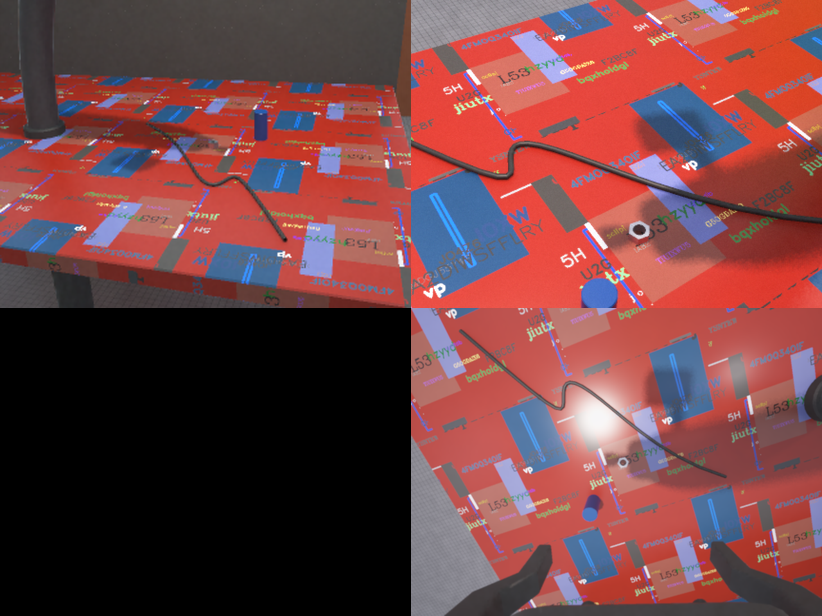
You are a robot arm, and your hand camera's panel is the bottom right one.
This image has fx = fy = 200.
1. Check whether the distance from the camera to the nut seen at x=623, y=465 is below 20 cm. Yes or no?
no
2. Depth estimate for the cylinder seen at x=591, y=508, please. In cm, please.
I'd estimate 35.6 cm.
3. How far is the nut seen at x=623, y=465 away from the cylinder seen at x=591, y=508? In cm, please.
10.1 cm or so.
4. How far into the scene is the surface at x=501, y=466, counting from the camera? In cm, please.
Roughly 40.0 cm from the viewpoint.
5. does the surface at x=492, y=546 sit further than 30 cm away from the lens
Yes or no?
yes
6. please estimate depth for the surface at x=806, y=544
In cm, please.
Its depth is about 44.0 cm.
